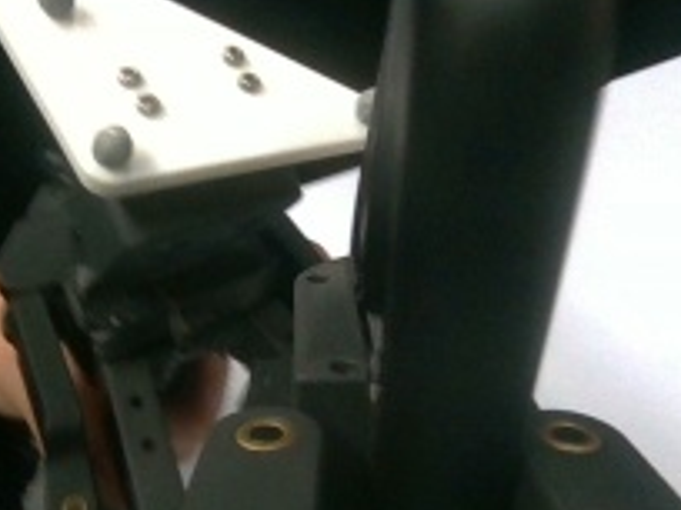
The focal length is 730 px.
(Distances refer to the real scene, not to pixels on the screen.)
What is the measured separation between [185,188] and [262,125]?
0.02 m

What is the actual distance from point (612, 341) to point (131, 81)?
0.821 feet

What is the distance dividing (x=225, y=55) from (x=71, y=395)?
0.08m

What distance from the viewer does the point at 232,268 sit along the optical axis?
7.10 inches

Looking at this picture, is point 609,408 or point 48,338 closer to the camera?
point 48,338

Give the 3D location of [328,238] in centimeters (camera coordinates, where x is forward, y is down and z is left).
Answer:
(42.2, -0.9, 0.7)

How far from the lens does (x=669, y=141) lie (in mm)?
428

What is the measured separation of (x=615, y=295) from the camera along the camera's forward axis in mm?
339

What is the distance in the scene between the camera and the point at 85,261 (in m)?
0.16

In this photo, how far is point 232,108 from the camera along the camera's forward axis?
0.462ft

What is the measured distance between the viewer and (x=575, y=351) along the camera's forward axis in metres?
0.32

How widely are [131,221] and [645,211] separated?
30.9cm

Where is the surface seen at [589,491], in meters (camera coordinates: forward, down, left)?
(0.067, 0.022, -0.023)

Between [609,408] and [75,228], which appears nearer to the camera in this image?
[75,228]

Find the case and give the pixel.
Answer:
(472, 218)

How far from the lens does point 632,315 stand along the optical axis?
32.7 centimetres

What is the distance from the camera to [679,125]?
438 millimetres

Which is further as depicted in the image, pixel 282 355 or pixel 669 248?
pixel 669 248
